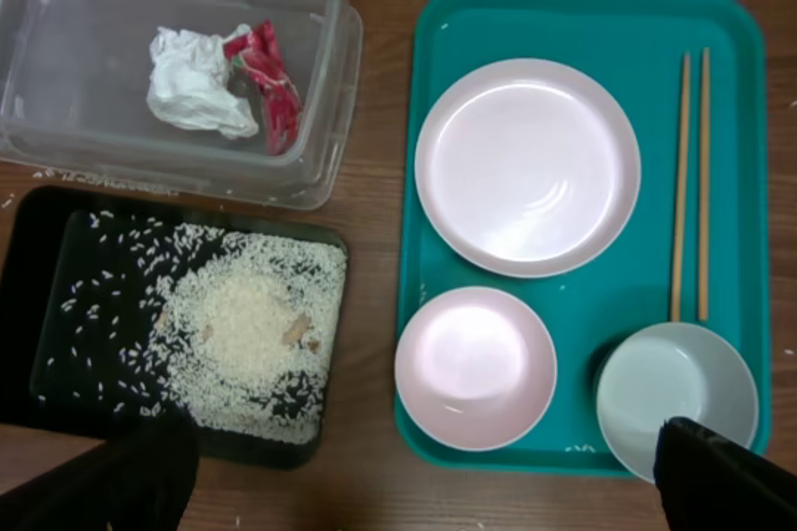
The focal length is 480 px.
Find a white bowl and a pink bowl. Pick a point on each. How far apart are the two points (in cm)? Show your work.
White bowl: pixel (678, 401), depth ≈ 39.1 cm
Pink bowl: pixel (475, 366), depth ≈ 39.0 cm
Offset across the image ≈ 16.9 cm
Depth offset = 39.1 − 39.0 = 0.1 cm
Straight-line distance = √(offset across the image² + depth offset²) = √(16.9² + 0.1²) = 16.9 cm
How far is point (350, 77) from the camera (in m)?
0.42
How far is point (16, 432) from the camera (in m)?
0.40
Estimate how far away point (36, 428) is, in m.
0.37
